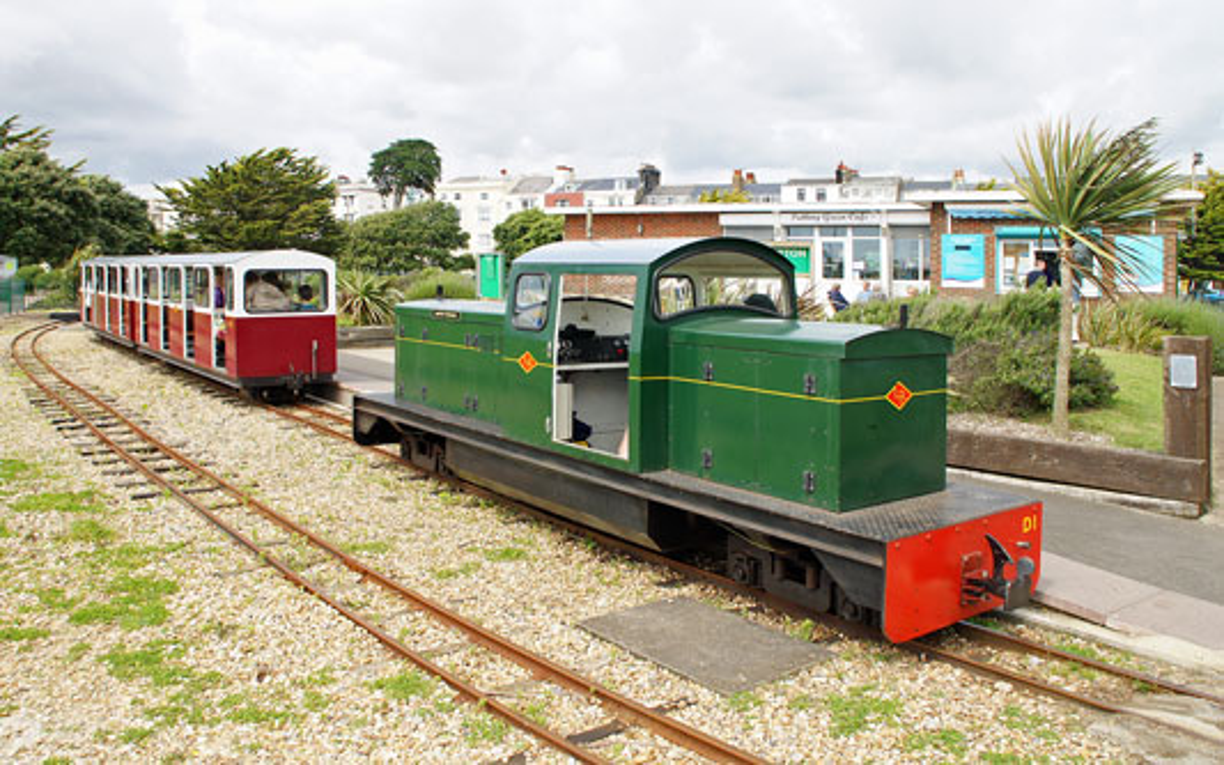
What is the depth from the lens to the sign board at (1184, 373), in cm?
893.8
